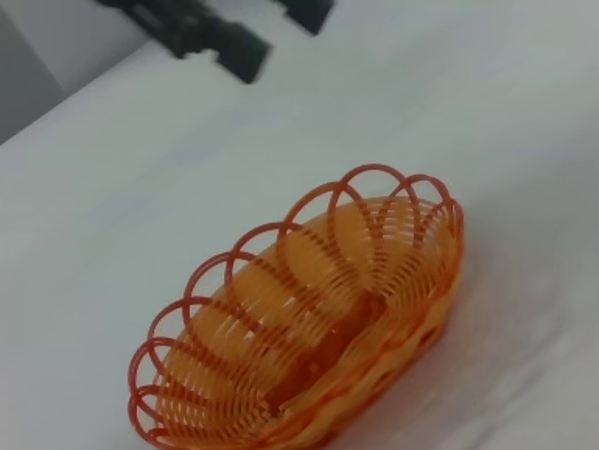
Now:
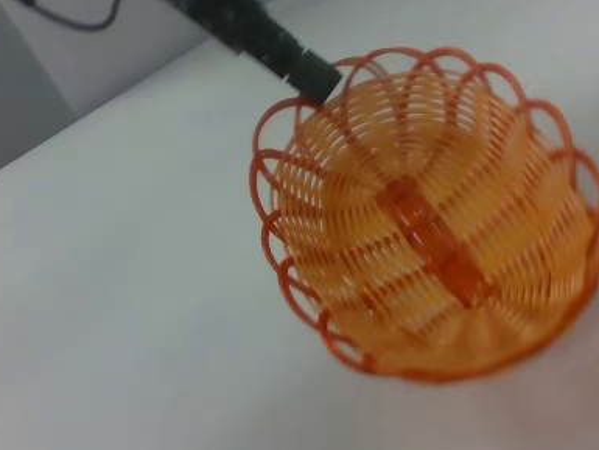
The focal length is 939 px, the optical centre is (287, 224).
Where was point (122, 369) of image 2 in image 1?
[124, 330]
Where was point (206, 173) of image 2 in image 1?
[196, 139]
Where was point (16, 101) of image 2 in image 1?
[5, 85]
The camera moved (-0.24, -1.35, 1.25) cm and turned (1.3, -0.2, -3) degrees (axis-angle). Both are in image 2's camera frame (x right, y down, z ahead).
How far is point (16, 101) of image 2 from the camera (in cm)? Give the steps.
Same point in image 1: (5, 85)
Lens distortion: small
With the camera's turn undone = (5, 85) rotated by (-1.3, 0.2, 3) degrees = (17, 92)
Disparity in y = 92 − 101 = -9 px, too small to triangulate
Estimated depth ≈ 118.1 cm
